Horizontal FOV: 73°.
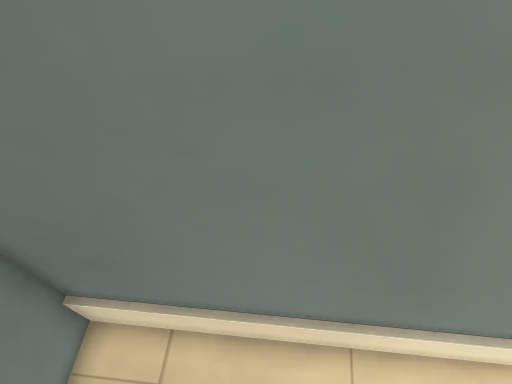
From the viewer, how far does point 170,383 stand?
0.548 m

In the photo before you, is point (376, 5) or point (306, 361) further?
point (306, 361)

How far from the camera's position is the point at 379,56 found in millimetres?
148

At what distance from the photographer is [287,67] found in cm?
15.7

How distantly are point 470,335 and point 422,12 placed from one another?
0.494 meters

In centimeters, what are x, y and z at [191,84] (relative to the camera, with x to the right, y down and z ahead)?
(-3.2, -5.3, 17.1)

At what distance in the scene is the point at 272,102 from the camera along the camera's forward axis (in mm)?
175

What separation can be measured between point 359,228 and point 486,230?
89mm

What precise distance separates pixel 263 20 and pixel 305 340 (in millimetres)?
520

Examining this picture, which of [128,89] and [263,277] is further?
[263,277]

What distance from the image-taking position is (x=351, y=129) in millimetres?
184

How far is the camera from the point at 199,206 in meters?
0.269

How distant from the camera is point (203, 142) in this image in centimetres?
20.6

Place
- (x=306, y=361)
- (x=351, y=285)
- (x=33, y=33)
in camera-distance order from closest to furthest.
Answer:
(x=33, y=33) → (x=351, y=285) → (x=306, y=361)

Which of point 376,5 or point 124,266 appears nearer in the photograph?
point 376,5

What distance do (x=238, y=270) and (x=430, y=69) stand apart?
278mm

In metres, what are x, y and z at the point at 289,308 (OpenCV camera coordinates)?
(0.045, 0.158, 0.468)

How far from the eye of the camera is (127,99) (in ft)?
0.604

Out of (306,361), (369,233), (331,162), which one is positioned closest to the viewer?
(331,162)

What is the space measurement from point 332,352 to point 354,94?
0.509 meters

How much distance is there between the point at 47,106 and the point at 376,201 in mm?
212

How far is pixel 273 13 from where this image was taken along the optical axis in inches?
5.40

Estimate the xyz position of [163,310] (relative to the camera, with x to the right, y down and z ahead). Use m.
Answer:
(-0.138, 0.177, 0.515)
